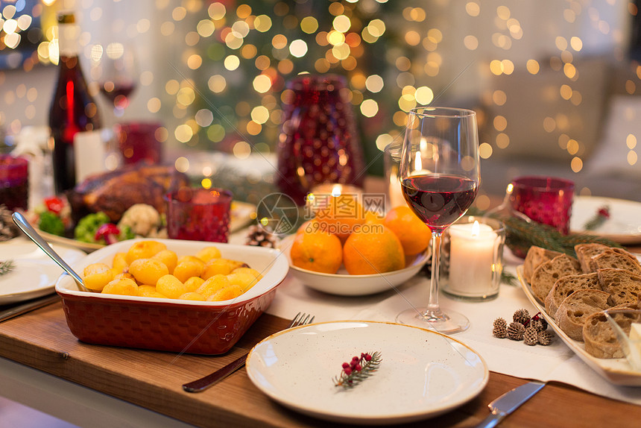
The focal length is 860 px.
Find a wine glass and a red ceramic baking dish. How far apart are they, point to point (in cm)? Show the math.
Wine glass: pixel (439, 192), depth ≈ 87.0 cm
Red ceramic baking dish: pixel (170, 313), depth ≈ 83.5 cm
Gap in the image plane ≈ 29.2 cm
Depth gap = 87.0 − 83.5 = 3.5 cm
Total distance = √(gap in the image plane² + depth gap²) = √(29.2² + 3.5²) = 29.4 cm
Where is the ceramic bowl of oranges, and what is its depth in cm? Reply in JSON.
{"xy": [358, 250], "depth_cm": 95.9}
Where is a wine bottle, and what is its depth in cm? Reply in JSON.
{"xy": [68, 105], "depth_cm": 135.0}
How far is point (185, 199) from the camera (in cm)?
105.9
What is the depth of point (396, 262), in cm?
96.6
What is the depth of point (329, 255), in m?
0.96
